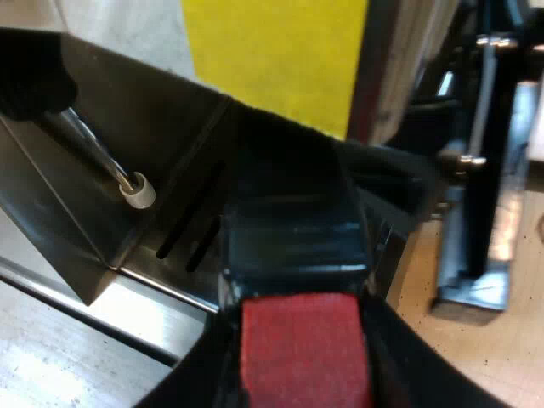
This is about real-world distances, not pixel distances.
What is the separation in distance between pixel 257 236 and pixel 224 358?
0.073 ft

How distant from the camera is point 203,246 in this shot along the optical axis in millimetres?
254

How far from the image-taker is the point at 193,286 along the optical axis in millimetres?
243

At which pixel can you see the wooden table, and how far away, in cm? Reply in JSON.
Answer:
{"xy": [476, 357], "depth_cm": 28.7}

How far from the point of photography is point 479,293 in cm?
14.6

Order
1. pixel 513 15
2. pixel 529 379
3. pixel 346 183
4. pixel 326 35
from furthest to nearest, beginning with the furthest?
1. pixel 529 379
2. pixel 513 15
3. pixel 346 183
4. pixel 326 35

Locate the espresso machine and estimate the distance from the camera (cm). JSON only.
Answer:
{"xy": [111, 212], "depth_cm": 23.4}

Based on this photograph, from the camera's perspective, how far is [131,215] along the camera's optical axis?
0.249 metres

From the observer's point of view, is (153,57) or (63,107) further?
(63,107)

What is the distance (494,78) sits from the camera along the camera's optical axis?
0.167 meters

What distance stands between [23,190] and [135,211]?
0.075m

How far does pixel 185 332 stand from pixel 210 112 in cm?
12.5

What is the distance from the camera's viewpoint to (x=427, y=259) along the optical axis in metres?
0.315

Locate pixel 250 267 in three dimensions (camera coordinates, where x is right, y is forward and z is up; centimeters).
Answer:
(-0.5, 9.0, -0.9)

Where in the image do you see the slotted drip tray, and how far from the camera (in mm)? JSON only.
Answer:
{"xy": [184, 238], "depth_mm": 256}

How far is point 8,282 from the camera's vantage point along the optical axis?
0.249 meters

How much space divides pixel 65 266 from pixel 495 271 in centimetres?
16.6

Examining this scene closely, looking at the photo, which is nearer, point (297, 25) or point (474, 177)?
point (297, 25)

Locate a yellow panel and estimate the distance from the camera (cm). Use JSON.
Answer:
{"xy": [272, 59], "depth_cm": 7.3}

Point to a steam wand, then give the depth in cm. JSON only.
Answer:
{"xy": [93, 144], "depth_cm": 19.3}

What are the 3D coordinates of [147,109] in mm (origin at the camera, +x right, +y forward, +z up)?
(-58, 229, 48)

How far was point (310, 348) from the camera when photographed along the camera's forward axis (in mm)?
85
